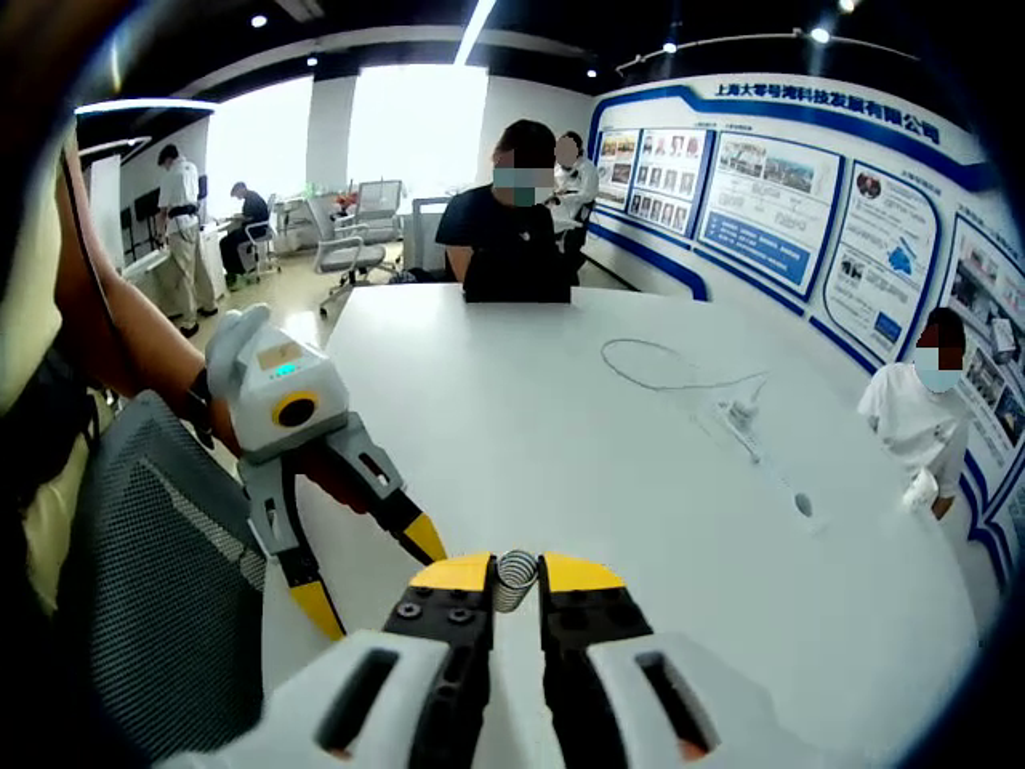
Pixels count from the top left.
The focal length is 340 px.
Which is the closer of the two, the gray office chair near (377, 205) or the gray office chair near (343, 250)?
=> gray office chair near (343, 250)
